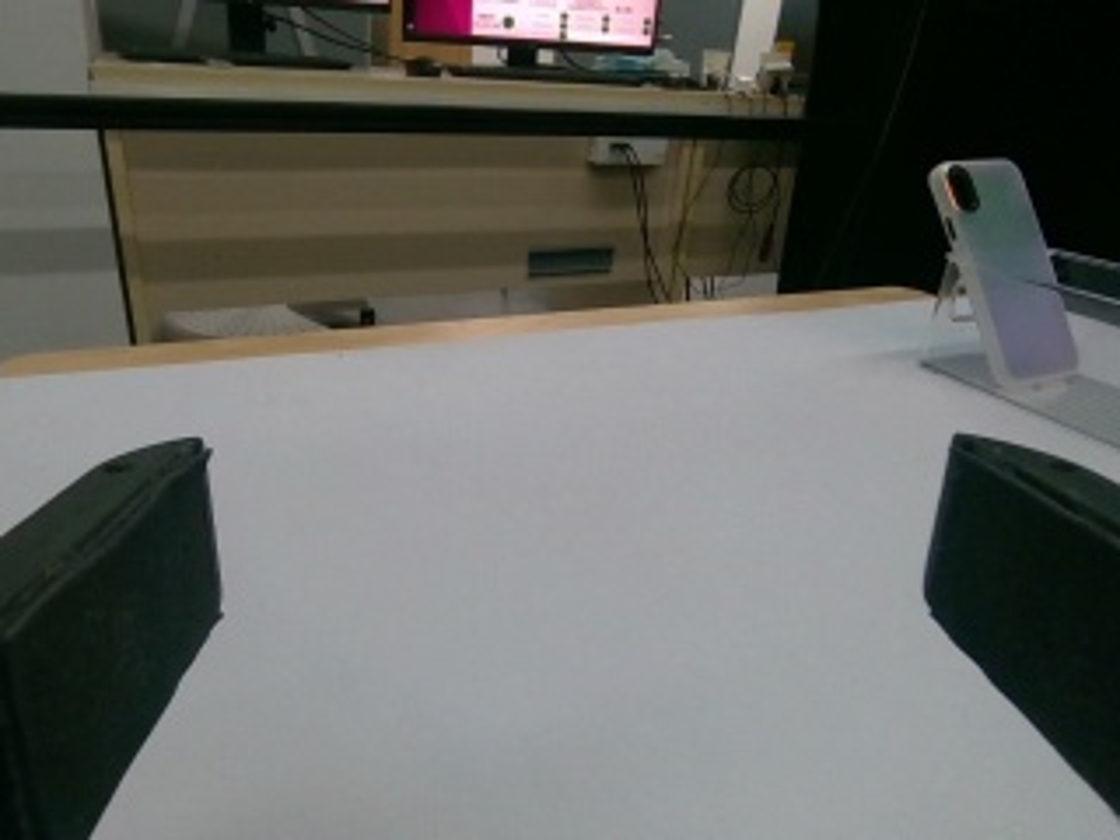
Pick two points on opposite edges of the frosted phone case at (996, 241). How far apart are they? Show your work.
Physical span: about 14.9 cm
Edge pixels: (970, 162), (1044, 384)
Span in the image = sqrt((1044 - 970)^2 + (384 - 162)^2) = 234 px
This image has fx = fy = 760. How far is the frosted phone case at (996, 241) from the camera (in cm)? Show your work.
Depth = focal length * physical span / span in the image = 760 * 14.9 / 234 = 48.4 cm
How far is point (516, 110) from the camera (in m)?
1.177
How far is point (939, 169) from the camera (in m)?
0.471
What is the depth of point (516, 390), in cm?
42.9
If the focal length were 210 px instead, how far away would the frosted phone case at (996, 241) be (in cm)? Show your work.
Depth = focal length * physical span / span in the image = 210 * 14.9 / 234 = 13.4 cm
